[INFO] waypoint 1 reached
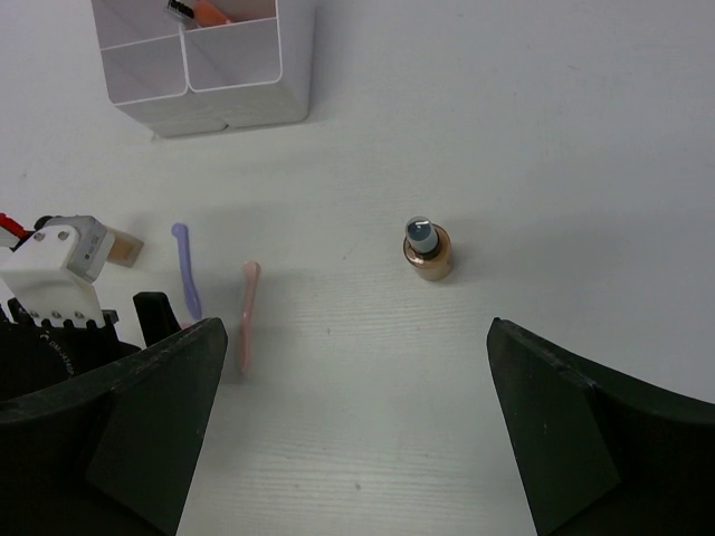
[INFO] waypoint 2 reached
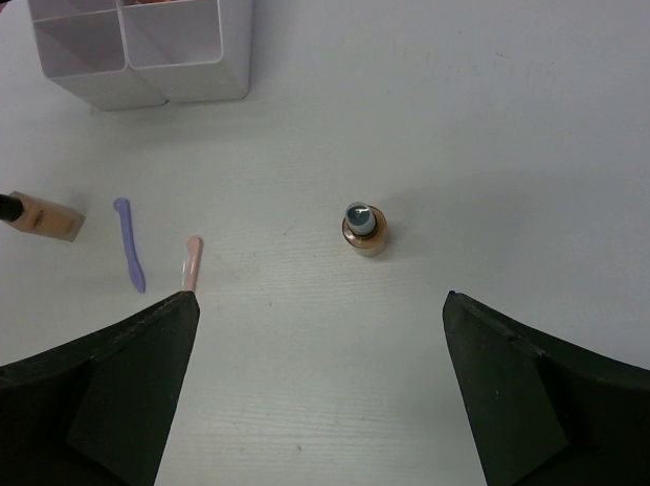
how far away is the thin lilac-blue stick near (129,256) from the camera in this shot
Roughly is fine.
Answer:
About 423 millimeters from the camera.
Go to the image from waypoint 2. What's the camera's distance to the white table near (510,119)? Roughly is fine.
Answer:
Roughly 377 millimeters from the viewpoint.
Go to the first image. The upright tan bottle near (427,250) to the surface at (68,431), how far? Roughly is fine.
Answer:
269 millimeters or so.
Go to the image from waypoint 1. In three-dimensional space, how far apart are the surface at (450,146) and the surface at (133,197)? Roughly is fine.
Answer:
Best guess: 347 millimeters.
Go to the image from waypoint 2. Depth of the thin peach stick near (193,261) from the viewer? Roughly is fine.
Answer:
It's roughly 411 millimeters from the lens.
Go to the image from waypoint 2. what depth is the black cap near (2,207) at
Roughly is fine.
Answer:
Roughly 362 millimeters from the viewpoint.
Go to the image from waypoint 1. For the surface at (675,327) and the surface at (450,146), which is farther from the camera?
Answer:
My answer is the surface at (450,146).
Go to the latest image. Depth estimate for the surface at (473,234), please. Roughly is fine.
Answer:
Close to 368 millimeters.
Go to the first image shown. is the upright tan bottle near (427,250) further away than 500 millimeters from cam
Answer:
no
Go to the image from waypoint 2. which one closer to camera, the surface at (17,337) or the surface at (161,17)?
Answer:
It looks like the surface at (161,17) is nearer.
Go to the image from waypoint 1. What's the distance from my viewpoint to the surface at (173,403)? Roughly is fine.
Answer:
Maybe 110 millimeters.
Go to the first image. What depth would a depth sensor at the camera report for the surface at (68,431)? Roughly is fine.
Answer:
The camera is 71 millimeters from the surface at (68,431).
